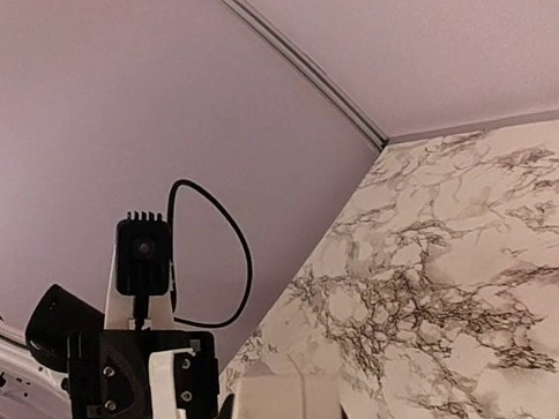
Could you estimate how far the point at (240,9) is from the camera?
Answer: Approximately 78.4 cm.
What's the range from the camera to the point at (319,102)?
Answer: Maybe 86.9 cm.
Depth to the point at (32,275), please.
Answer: 65.2 cm.
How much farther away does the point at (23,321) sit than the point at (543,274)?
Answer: Around 30.6 cm deeper.
